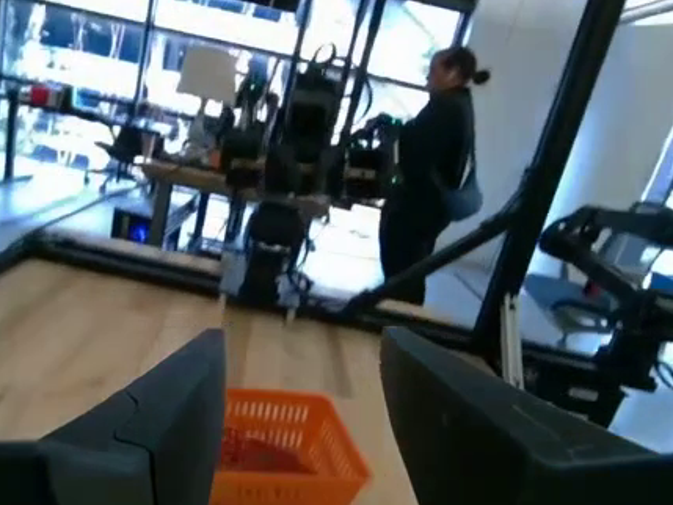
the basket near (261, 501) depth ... 35.9 cm
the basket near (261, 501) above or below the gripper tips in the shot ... below
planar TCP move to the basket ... 1.2 cm left, 22.6 cm down
